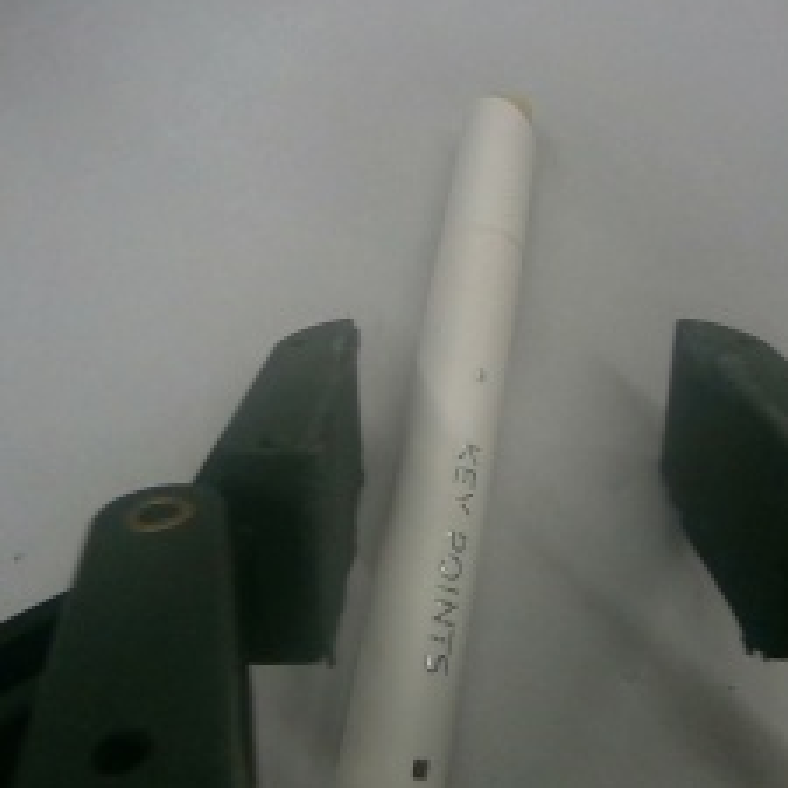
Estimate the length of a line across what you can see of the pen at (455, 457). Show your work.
Real size ≈ 1.1 cm
Edge pixels: (407, 450), (493, 463)
Size in the image = √((493 - 407)² + (463 - 450)²) = 87 px
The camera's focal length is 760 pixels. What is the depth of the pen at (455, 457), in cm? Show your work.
Distance = focal length · real size / size in the image = 760 · 1.1 / 87 = 9.6 cm
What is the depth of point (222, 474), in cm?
6.9
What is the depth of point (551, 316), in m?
0.12
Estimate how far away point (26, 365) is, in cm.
11.1
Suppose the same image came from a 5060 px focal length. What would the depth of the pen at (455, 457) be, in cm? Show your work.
Distance = focal length · real size / size in the image = 5060 · 1.1 / 87 = 64.0 cm
